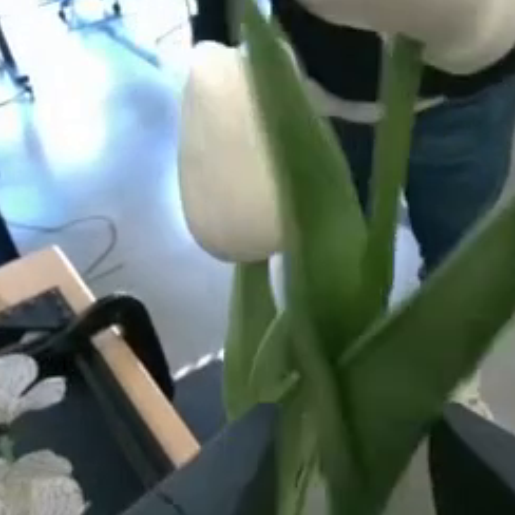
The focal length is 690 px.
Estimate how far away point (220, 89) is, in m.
0.14
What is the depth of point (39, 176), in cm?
283.4
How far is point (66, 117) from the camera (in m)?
3.29
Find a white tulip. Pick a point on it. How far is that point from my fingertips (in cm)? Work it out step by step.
Where the fingertips would meet: at (370, 438), depth ≈ 10.9 cm
White tulip: at (226, 178), depth ≈ 14.0 cm
Ahead = object depth - fingertip depth = 14.0 - 10.9 = 3.1 cm
Right of the fingertips ≈ -2.6 cm
Down from the fingertips ≈ -4.8 cm
Straight-line distance = √(ahead² + right² + down²) = √(3.1² + (-2.6)² + (-4.8)²) = 6.3 cm
